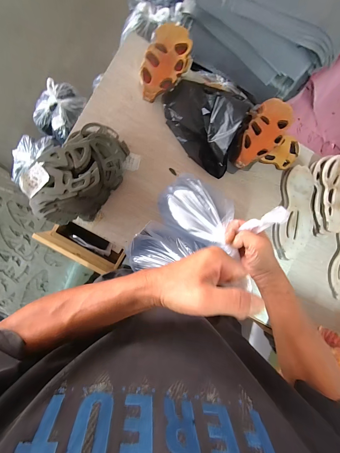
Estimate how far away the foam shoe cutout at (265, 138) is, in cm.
60.9
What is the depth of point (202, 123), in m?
0.545
